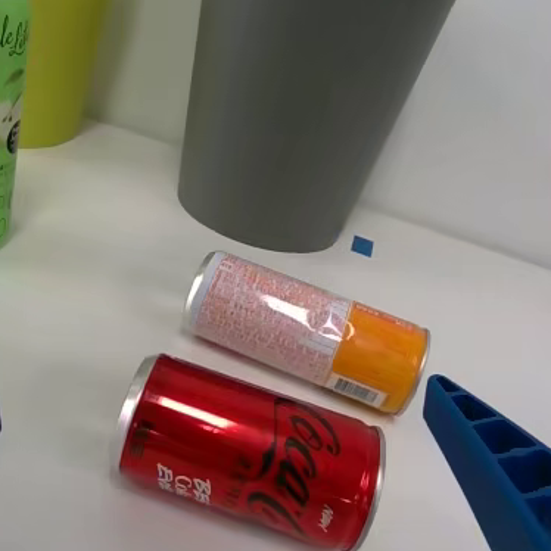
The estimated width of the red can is 2.1 inches.
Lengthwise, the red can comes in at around 4.1 inches.
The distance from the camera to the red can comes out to 8.8 inches.
